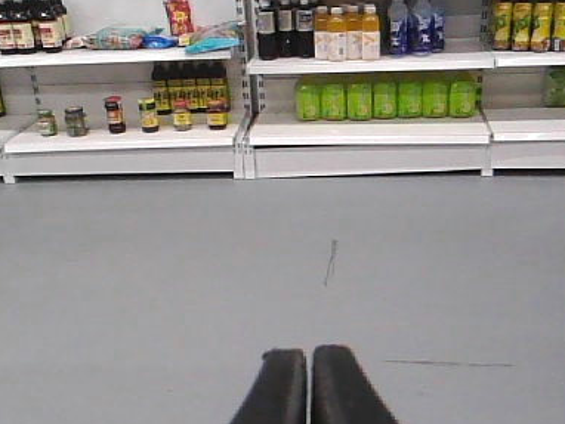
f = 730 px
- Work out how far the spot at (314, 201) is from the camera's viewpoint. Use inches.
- Estimated at 101.4 inches.
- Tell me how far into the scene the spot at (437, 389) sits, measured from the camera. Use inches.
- 62.9 inches, roughly.
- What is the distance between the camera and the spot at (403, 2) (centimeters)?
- Its depth is about 262.7 centimeters.
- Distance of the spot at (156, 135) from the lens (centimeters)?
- 285.5 centimeters or so.
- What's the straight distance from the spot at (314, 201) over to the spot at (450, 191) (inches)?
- ~19.1 inches
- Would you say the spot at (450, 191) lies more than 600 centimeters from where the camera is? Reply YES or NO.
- NO
